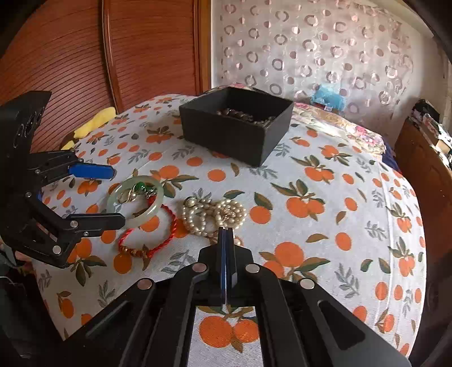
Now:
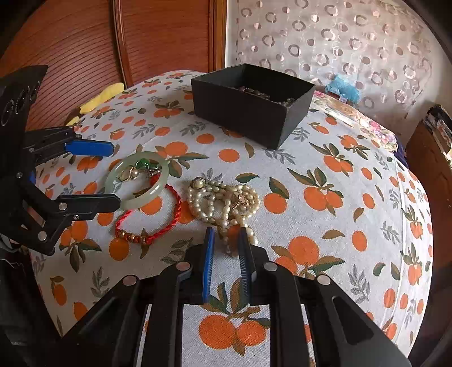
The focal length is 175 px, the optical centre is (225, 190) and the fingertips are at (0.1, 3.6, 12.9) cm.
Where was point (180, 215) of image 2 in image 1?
[176, 230]
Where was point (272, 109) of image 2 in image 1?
[252, 130]
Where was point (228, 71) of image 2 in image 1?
[213, 95]
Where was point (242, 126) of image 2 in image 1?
[227, 147]
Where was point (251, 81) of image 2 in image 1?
[235, 103]
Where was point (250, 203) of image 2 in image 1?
[237, 216]
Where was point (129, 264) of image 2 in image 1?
[133, 276]
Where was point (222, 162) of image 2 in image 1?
[210, 182]
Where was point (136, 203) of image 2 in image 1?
[136, 222]
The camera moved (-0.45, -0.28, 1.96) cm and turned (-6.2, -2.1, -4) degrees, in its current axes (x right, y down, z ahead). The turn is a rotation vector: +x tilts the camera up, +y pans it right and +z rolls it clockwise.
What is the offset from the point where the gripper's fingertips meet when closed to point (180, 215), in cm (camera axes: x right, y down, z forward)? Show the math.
Same point in image 1: (176, 230)
Lens distortion: small
Without the rotation = (176, 230) rotated by (6.2, 2.1, 4) degrees = (182, 207)
Parallax in y = 207 − 215 = -8 px, too small to triangulate
Estimated depth ≈ 14.1 cm
Right of the camera = (x − centre x) × depth / focal length = (180 − 225) × 14.1 / 175 = -3.6 cm
Down from the camera = (y − centre y) × depth / focal length = (215 − 190) × 14.1 / 175 = 2.0 cm
Offset = (right, down, depth) − fingertips = (-3.6, 2.0, 14.1) − (0.1, 3.6, 12.9) = (-3.7, -1.6, 1.2) cm
Between the fingers? no
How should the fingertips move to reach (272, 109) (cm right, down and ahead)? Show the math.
Same point in image 1: (252, 130)
Lens distortion: too large to triangulate
Estimated depth ≈ 15.0 cm
Right of the camera ≈ 4.5 cm
Down from the camera ≈ -7.8 cm
Offset = (right, down, depth) − fingertips = (4.5, -7.8, 15.0) − (0.1, 3.6, 12.9) = (4.4, -11.4, 2.1) cm
Between the fingers? no
